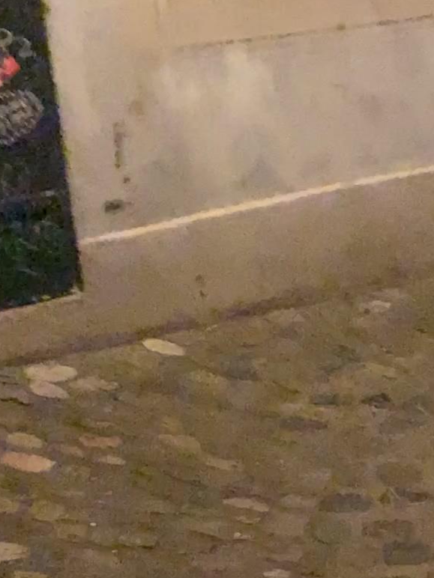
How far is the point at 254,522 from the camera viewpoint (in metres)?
2.36

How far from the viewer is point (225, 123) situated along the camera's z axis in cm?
327

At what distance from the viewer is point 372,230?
3.57 metres

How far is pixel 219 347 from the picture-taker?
125 inches

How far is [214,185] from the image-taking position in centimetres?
329

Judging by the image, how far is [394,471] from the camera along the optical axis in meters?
2.50

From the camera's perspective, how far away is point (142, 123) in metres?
3.15

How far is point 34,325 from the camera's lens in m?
3.13
